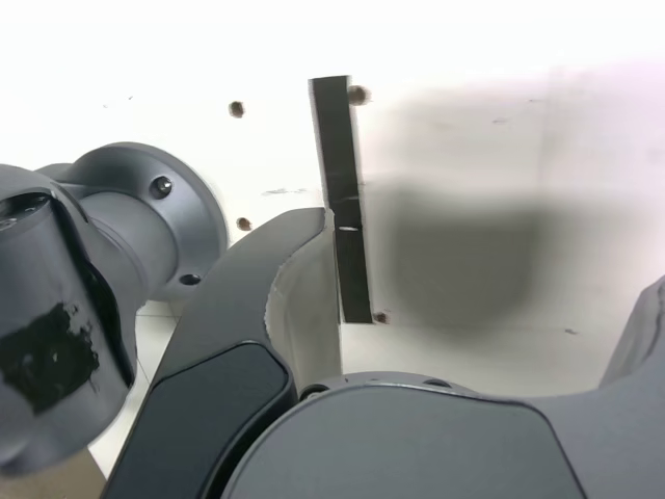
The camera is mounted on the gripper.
Determine the physical width of the straight black strip at pixel (342, 198). Give it in cm.
1.9 cm.

